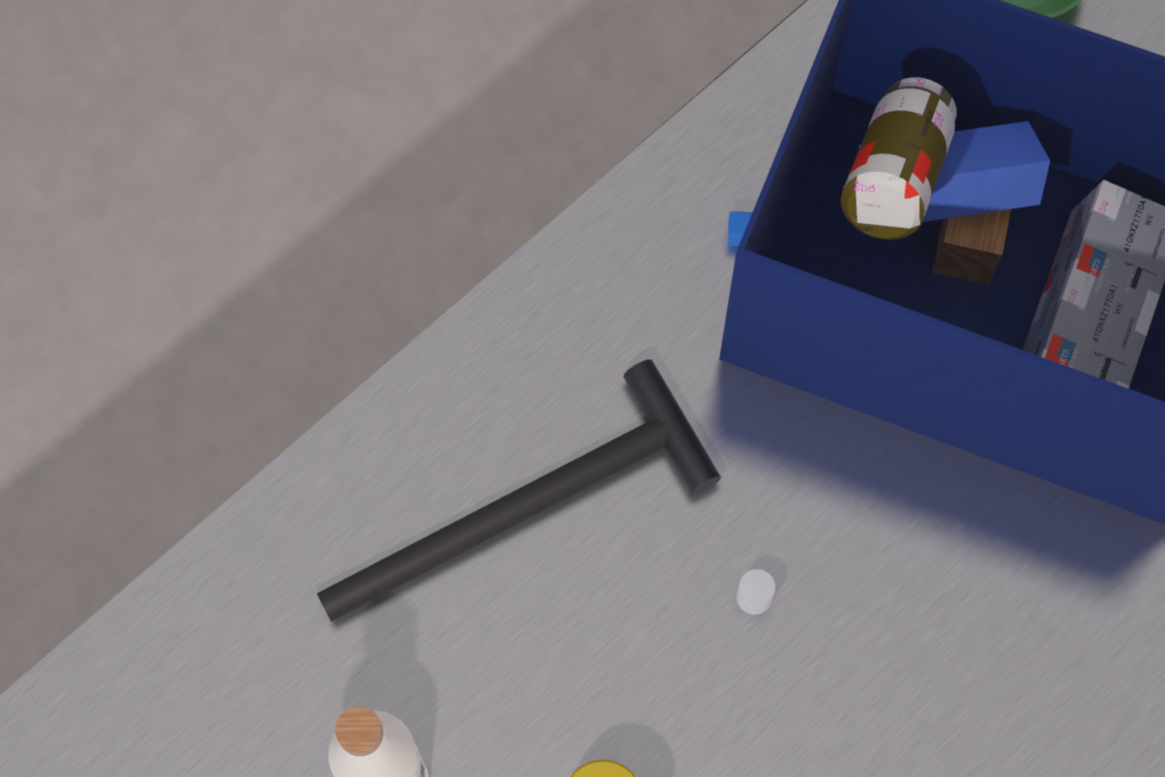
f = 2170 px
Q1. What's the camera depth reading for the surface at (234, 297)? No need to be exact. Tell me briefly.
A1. Roughly 2.5 m.

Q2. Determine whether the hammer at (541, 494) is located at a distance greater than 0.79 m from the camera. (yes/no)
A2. Yes.

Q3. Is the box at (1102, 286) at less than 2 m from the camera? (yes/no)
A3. Yes.

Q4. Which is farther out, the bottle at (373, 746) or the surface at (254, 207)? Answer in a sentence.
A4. I think the surface at (254, 207).

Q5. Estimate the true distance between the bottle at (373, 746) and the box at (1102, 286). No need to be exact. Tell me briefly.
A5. 0.7 m

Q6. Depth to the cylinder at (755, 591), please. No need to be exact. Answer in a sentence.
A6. That's 1.6 m.

